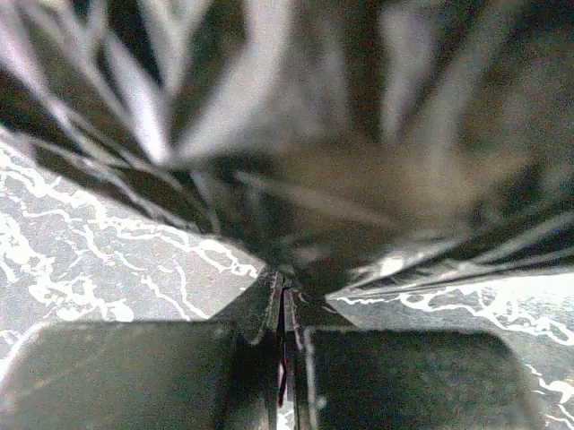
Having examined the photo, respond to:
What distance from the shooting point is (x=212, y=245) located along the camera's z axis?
1.061ft

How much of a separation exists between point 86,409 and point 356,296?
0.259 metres

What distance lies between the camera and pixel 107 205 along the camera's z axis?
0.368 metres

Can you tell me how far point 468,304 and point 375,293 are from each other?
6.6cm

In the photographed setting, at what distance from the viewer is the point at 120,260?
1.179ft

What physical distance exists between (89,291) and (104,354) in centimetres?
39.7

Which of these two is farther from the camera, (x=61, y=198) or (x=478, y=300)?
(x=61, y=198)

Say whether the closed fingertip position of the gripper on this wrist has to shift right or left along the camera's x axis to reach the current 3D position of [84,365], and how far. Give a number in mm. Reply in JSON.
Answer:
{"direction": "left", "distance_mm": 17}

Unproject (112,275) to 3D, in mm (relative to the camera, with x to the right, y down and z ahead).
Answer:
(-183, 60, 362)

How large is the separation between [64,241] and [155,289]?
13.5cm

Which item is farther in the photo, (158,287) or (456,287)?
(158,287)

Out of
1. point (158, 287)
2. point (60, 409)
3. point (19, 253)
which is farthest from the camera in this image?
point (19, 253)

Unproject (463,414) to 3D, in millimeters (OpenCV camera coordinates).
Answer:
(15, 17, 30)

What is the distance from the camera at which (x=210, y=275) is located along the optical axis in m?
0.323

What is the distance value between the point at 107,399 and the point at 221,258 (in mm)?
293

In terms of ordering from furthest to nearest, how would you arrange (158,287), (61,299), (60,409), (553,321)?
(61,299), (158,287), (553,321), (60,409)

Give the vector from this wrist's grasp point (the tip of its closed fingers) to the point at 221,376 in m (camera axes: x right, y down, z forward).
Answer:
(-0.009, 0.006, -0.093)

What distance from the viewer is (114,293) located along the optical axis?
0.360 metres

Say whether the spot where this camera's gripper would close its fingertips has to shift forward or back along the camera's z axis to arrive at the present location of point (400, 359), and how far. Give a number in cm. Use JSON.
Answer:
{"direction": "back", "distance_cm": 11.6}

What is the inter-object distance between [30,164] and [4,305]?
172 mm

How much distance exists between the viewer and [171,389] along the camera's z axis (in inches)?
1.70

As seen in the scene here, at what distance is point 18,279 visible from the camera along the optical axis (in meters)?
0.409

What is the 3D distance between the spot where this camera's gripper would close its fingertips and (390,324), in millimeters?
158

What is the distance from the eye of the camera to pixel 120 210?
361 millimetres

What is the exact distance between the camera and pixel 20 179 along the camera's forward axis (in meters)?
0.414

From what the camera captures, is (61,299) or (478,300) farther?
(61,299)

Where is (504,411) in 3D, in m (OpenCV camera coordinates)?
(0.018, 0.016, 0.029)
